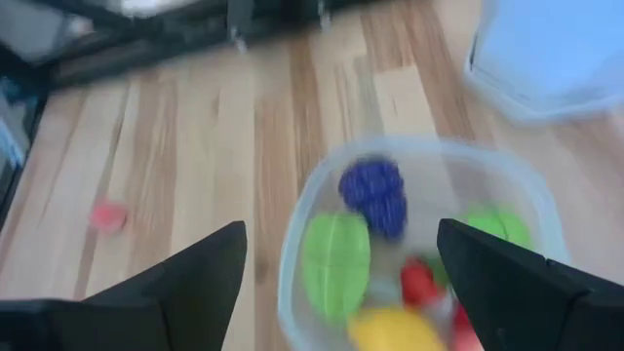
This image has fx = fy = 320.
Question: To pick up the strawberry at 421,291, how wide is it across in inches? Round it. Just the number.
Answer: 1

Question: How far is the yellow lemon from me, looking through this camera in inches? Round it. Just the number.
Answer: 8

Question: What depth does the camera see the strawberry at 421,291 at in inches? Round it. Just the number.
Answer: 8

